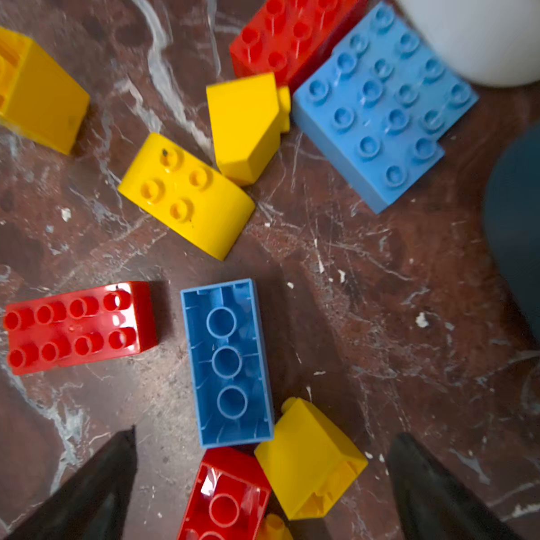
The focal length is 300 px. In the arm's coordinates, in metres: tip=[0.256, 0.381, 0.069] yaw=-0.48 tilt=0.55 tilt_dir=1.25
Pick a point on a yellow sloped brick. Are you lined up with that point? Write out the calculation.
Yellow sloped brick: at (307, 456)
Spot straight below the gripper: (263, 401)
Offset right in the picture ≈ 0.019 m
Offset up in the picture ≈ -0.018 m
Picture right, in the arm's axes = (cos(yaw), sin(yaw)) = (cos(-0.48), sin(-0.48)) = (0.887, -0.462)
Picture up, in the arm's axes = (-sin(yaw), cos(yaw)) = (0.462, 0.887)
Move = offset right × picture right + offset up × picture up = 0.019 × (0.887, -0.462) + (-0.018) × (0.462, 0.887) = (0.009, -0.025) m
Goal = tip + move = (0.256, 0.381) + (0.009, -0.025) = (0.265, 0.356) m
Length of the move = √(0.009² + (-0.025)²) = 0.027 m
Lined up (within 0.02 m)? 0.027 ≥ 0.02, so no
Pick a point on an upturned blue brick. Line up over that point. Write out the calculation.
Upturned blue brick: at (228, 362)
Spot straight below the gripper: (263, 401)
Offset right in the picture ≈ -0.016 m
Offset up in the picture ≈ 0.015 m
Picture right, in the arm's axes = (cos(yaw), sin(yaw)) = (cos(-0.48), sin(-0.48)) = (0.887, -0.462)
Picture up, in the arm's axes = (-sin(yaw), cos(yaw)) = (0.462, 0.887)
Move = offset right × picture right + offset up × picture up = -0.016 × (0.887, -0.462) + 0.015 × (0.462, 0.887) = (-0.007, 0.021) m
Goal = tip + move = (0.256, 0.381) + (-0.007, 0.021) = (0.249, 0.402) m
Length of the move = √((-0.007)² + 0.021²) = 0.022 m
Lined up to begin with (within 0.02 m)? 0.022 ≥ 0.02, so no
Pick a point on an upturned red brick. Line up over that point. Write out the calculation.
Upturned red brick: at (226, 495)
Spot straight below the gripper: (263, 401)
Offset right in the picture ≈ -0.015 m
Offset up in the picture ≈ -0.037 m
Picture right, in the arm's axes = (cos(yaw), sin(yaw)) = (cos(-0.48), sin(-0.48)) = (0.887, -0.462)
Picture up, in the arm's axes = (-sin(yaw), cos(yaw)) = (0.462, 0.887)
Move = offset right × picture right + offset up × picture up = -0.015 × (0.887, -0.462) + (-0.037) × (0.462, 0.887) = (-0.030, -0.026) m
Goal = tip + move = (0.256, 0.381) + (-0.030, -0.026) = (0.226, 0.355) m
Length of the move = √((-0.030)² + (-0.026)²) = 0.040 m
Lined up to begin with (within 0.02 m)? 0.040 ≥ 0.02, so no
